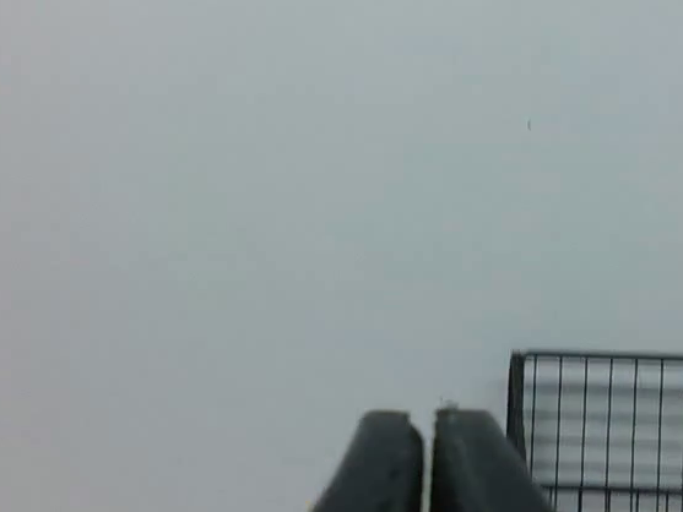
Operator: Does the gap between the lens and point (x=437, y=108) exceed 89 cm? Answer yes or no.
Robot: No.
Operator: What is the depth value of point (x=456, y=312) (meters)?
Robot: Approx. 0.571 m.
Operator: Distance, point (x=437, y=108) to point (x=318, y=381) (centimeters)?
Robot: Approx. 15.4 cm.
